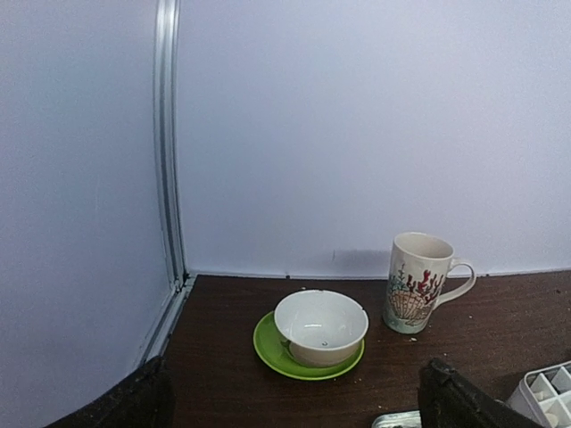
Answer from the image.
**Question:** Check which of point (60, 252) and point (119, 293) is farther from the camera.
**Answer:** Point (119, 293).

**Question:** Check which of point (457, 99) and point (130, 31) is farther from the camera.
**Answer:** Point (457, 99).

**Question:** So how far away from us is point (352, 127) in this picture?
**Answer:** 511 millimeters.

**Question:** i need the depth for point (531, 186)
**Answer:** 552 millimeters.

